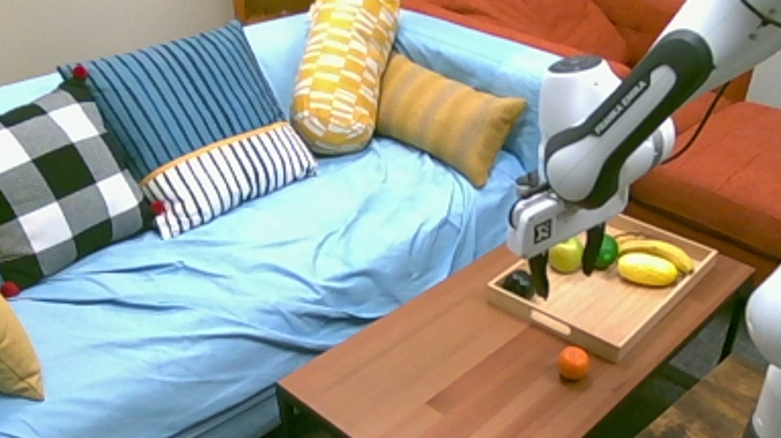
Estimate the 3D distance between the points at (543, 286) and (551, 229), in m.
0.101
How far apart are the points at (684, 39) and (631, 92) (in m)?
0.076
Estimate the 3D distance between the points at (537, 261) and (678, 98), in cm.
37.6
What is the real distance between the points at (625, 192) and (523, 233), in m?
0.184
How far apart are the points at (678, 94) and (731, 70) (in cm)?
5.5
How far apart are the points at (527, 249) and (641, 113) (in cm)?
29.9
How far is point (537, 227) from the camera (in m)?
1.093
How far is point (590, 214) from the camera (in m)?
1.142
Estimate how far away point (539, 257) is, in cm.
113.3
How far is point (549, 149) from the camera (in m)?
0.941
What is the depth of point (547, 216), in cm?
109.5
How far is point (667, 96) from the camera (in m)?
0.819
